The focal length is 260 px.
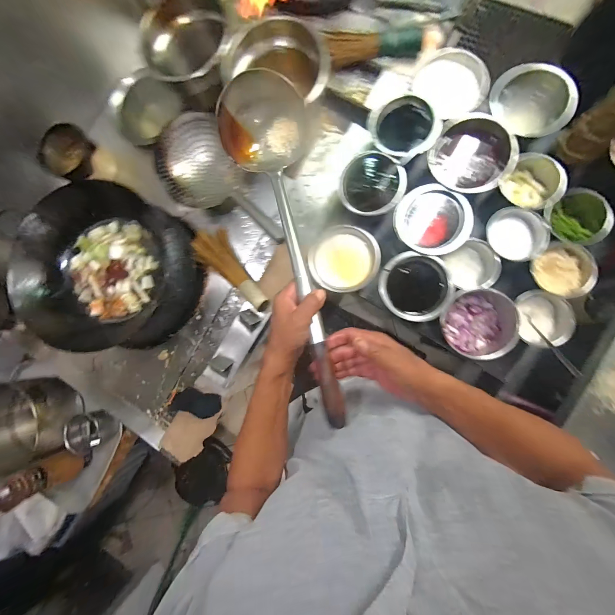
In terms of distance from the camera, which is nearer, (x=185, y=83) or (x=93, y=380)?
(x=185, y=83)

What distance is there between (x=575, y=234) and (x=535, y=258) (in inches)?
3.74

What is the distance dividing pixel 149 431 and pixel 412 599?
2.802 feet

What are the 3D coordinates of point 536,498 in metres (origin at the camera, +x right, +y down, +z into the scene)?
(0.188, 0.157, 0.214)

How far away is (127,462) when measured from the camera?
4.675 feet

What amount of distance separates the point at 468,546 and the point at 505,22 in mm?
2167

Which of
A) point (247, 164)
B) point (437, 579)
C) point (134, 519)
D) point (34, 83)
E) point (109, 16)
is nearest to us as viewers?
point (437, 579)

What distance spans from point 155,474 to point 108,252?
1.386 meters

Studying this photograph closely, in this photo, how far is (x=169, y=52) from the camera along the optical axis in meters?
0.646

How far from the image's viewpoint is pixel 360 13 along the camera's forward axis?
30.95 inches

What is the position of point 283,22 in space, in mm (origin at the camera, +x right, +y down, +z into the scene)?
(-51, -608, 557)

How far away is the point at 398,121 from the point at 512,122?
272 millimetres

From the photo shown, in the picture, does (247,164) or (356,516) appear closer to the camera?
(356,516)

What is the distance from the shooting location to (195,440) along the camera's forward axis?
2.548 ft

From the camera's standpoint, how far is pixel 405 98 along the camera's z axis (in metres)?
0.604

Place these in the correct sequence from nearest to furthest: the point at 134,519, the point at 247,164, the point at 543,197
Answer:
the point at 247,164 < the point at 543,197 < the point at 134,519

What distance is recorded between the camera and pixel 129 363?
807 millimetres

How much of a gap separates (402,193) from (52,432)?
1161 millimetres

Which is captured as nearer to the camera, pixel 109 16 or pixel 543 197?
pixel 543 197

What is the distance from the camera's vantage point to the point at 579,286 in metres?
0.581

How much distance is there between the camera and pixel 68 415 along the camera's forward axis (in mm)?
801

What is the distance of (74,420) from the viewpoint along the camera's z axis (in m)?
0.817

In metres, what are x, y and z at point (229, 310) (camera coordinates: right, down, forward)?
(-0.237, 0.010, 0.793)
